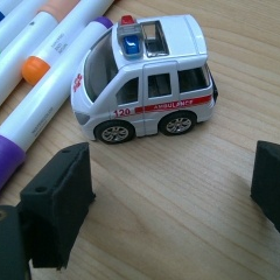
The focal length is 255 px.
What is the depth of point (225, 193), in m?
0.106
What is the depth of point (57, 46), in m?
0.129
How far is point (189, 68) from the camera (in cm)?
9.1
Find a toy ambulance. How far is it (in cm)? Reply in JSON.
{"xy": [145, 78], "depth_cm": 9.0}
